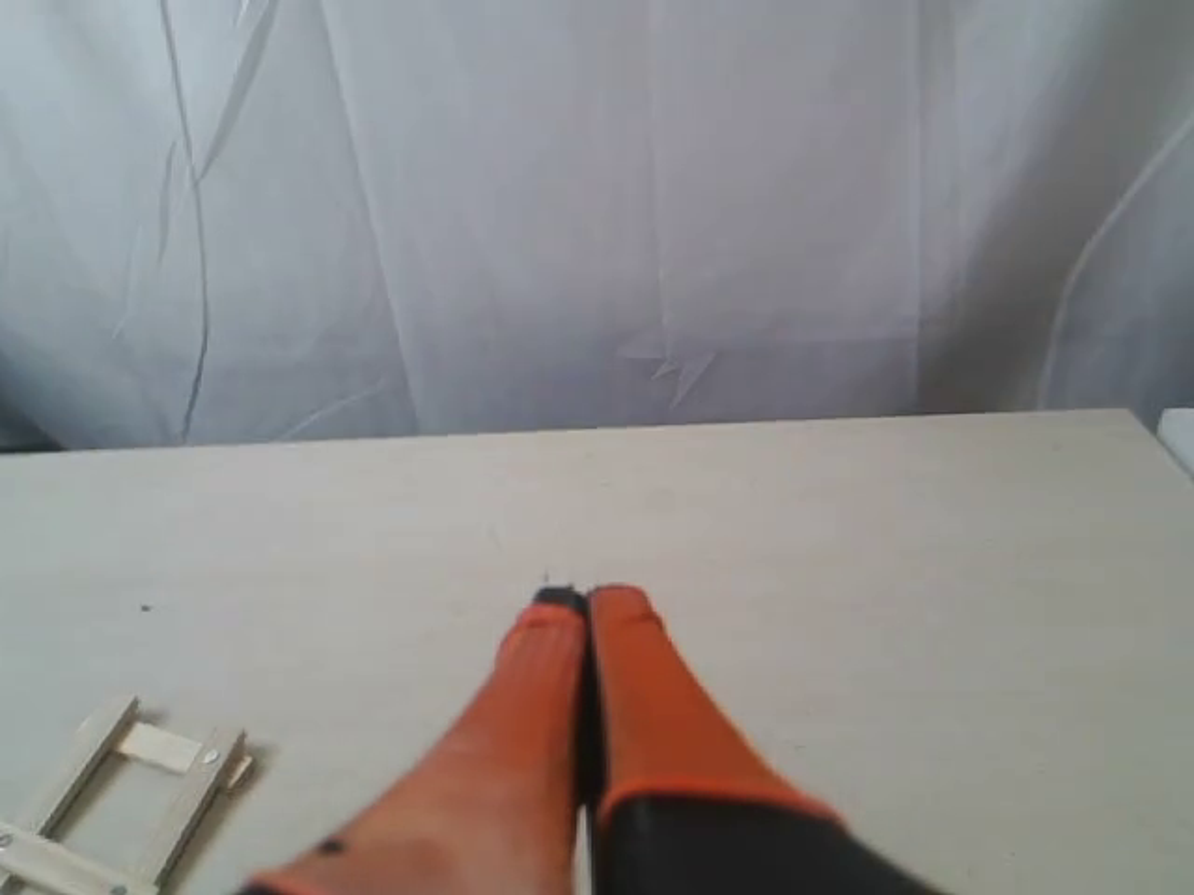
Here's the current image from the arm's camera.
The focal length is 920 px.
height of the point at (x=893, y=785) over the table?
0 mm
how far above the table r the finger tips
312 mm
